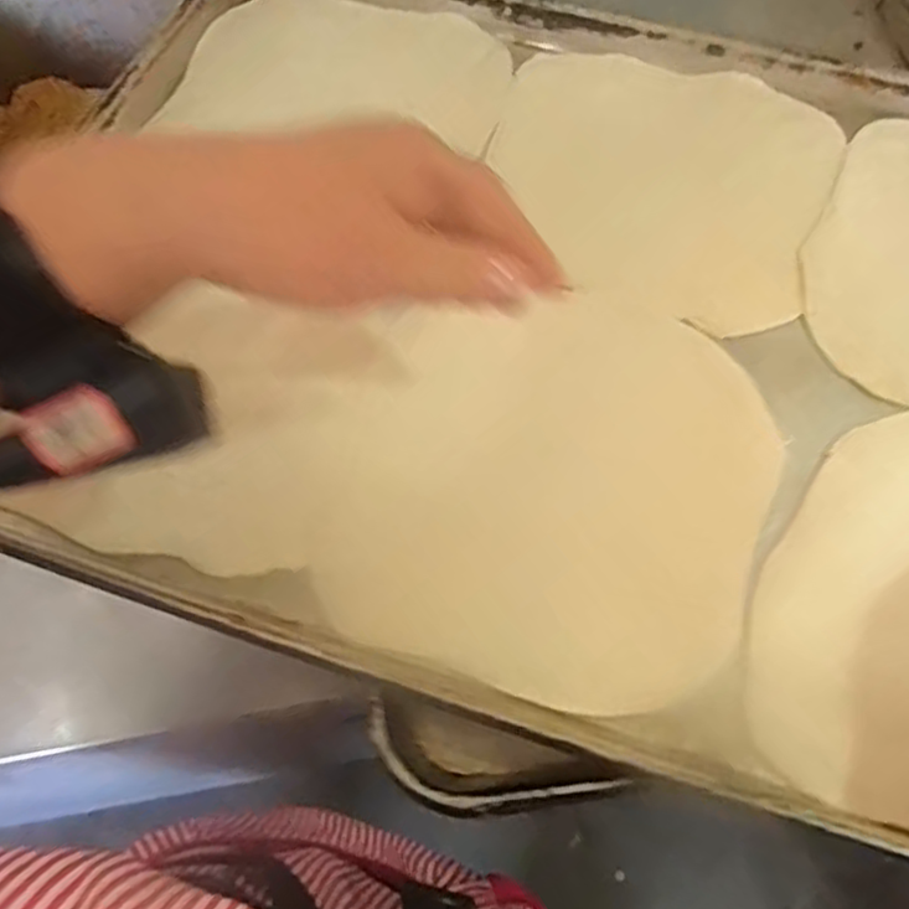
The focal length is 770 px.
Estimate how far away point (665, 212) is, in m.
0.426
